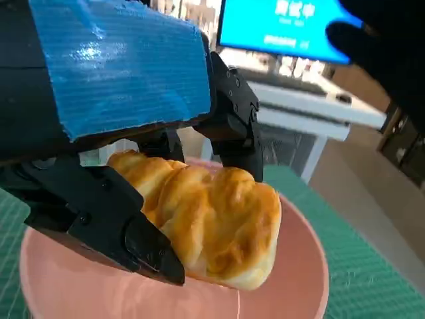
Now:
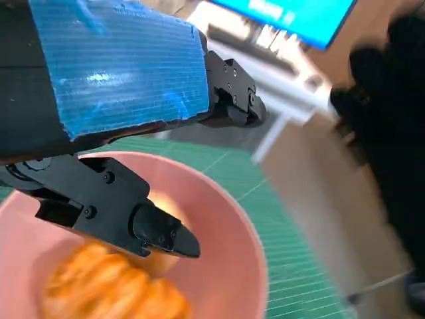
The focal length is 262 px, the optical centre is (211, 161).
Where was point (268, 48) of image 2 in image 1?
[291, 76]
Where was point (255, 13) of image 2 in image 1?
[271, 47]
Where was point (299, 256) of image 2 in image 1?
[371, 263]
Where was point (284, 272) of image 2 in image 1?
[357, 280]
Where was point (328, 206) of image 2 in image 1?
[394, 230]
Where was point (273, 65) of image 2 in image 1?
[298, 90]
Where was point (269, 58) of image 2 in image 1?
[294, 85]
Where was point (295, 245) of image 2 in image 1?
[364, 251]
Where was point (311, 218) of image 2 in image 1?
[378, 245]
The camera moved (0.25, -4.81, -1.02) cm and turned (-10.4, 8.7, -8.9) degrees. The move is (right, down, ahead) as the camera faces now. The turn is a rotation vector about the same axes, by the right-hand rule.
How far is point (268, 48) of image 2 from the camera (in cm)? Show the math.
In image 1: (291, 76)
Lens distortion: small
Corrected for the turn = (291, 76) rotated by (10.4, -8.7, 8.9) degrees = (270, 36)
Shift in y = 36 − 48 = -12 px
Pixels from centre = 36 − 161 = -125 px
Depth = (focal length × move down − pixels from centre × move ahead) / shift = (262 × (-4.81) − (-125) × (-1.02)) / (-12) = (-1260.22 − 127.5) / (-12) = -1387.72 / (-12) = 115.6 cm
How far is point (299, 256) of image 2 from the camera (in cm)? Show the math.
In image 1: (371, 263)
Lens distortion: small
Corrected for the turn = (371, 263) rotated by (10.4, -8.7, 8.9) degrees = (302, 224)
Shift in y = 224 − 256 = -32 px
Pixels from centre = 224 − 161 = 63 px
Depth = (focal length × move down − pixels from centre × move ahead) / shift = (262 × (-4.81) − 63 × (-1.02)) / (-32) = (-1260.22 − (-64.26)) / (-32) = -1195.96 / (-32) = 37.4 cm
